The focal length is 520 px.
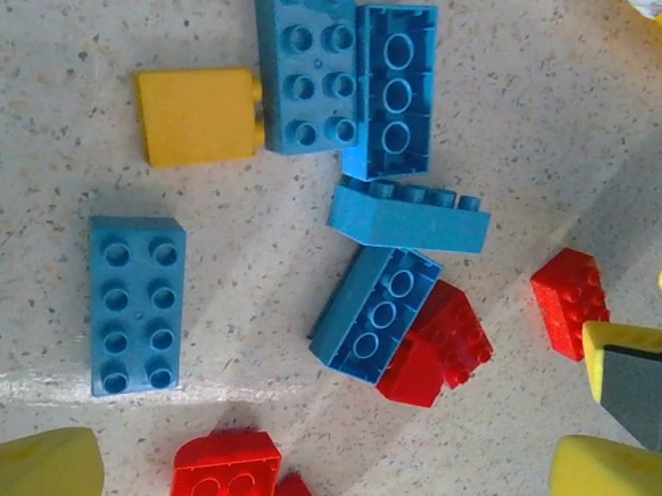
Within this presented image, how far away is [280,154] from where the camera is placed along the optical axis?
0.19 m

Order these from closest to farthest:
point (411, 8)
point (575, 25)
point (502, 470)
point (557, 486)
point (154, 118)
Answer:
point (557, 486), point (154, 118), point (411, 8), point (575, 25), point (502, 470)

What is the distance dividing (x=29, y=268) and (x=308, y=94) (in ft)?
0.38

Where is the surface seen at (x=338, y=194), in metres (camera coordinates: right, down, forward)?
(0.003, -0.023, 0.223)

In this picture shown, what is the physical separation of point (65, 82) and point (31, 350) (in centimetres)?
9.8

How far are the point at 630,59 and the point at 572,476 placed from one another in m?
0.28

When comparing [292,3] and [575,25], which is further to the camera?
[575,25]

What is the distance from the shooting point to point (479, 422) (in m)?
0.32

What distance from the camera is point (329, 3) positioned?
0.597 feet

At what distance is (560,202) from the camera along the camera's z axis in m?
0.29

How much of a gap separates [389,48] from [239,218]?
0.09 m

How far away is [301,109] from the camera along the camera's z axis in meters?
0.19

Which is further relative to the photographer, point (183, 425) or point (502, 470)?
point (502, 470)

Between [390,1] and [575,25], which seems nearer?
[390,1]

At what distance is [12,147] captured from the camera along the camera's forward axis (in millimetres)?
167

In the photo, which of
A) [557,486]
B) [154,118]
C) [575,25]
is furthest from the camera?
[575,25]

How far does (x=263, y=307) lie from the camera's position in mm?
227

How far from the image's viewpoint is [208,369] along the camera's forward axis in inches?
8.79

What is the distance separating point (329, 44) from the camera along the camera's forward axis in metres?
0.18

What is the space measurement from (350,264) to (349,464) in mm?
118

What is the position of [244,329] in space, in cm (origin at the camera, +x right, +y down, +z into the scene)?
(-3.8, 3.6, 22.6)

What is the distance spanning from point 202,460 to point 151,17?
0.556ft

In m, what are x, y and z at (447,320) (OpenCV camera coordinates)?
(0.057, 0.036, 0.253)
